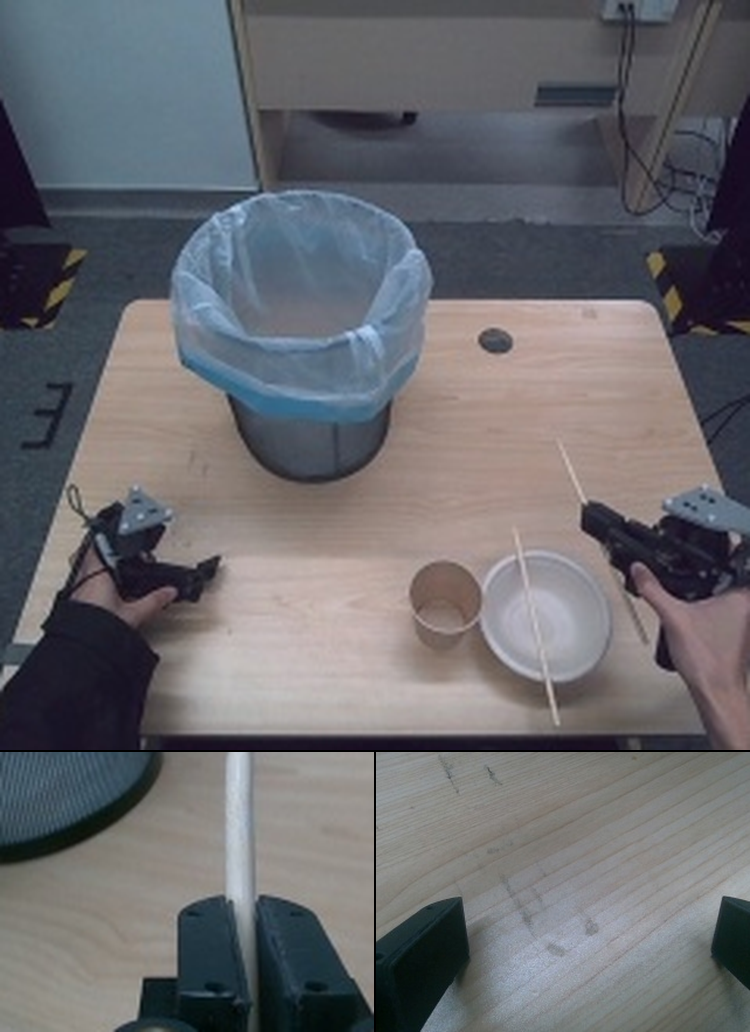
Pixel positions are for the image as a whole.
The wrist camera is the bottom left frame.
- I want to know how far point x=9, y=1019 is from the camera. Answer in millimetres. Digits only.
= 292
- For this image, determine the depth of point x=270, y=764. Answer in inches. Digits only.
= 15.6
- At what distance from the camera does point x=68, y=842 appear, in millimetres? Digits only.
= 380
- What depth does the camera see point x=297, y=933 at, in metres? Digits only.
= 0.092
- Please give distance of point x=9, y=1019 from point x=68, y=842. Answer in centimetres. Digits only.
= 13.1
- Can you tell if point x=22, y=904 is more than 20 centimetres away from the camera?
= yes
